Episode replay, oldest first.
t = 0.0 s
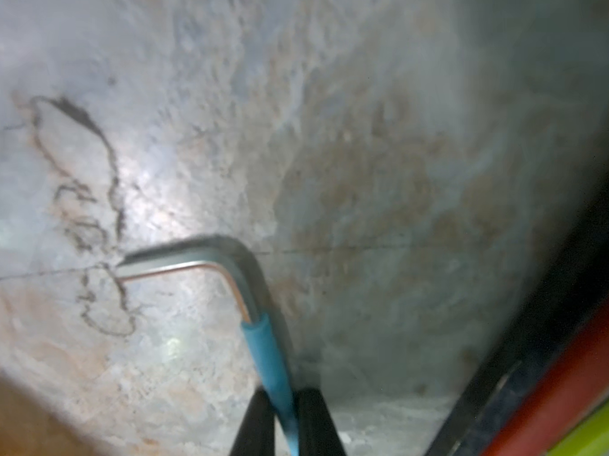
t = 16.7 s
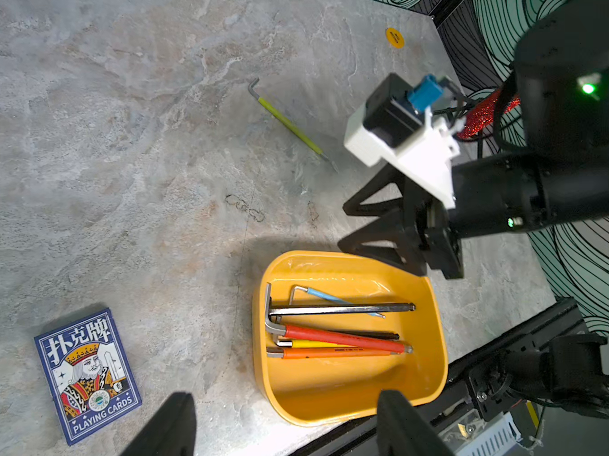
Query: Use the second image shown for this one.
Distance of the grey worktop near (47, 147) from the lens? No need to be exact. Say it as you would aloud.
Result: thirty-one centimetres
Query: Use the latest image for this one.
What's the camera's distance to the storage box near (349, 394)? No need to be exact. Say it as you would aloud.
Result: thirty-six centimetres
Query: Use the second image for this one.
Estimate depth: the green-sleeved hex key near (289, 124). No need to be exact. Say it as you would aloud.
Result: forty-seven centimetres
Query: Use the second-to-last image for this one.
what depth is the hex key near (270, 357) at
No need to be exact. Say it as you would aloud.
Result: eight centimetres
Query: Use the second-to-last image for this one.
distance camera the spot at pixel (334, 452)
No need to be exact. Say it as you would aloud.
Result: seven centimetres
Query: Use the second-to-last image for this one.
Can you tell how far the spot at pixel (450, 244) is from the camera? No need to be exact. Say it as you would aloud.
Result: eight centimetres
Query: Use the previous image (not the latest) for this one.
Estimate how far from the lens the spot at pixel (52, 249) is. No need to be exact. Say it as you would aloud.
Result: seven centimetres
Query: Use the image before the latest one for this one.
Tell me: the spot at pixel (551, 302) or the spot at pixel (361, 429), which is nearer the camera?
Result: the spot at pixel (551, 302)
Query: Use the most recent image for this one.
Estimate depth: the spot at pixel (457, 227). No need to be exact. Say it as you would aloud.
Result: twenty-five centimetres
